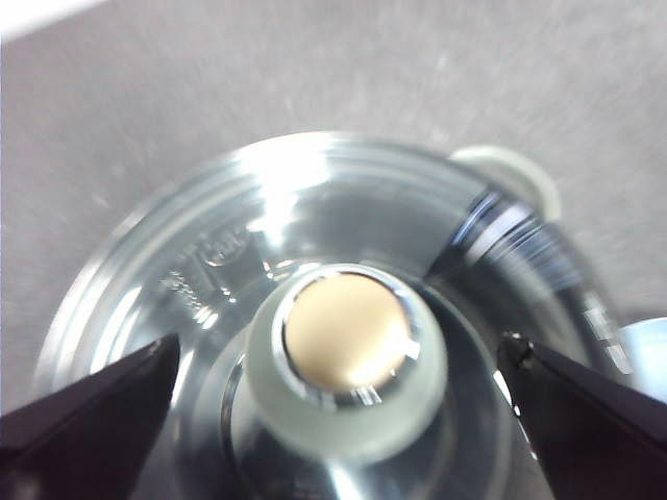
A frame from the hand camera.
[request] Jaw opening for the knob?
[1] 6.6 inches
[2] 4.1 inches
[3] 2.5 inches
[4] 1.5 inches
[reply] [4]
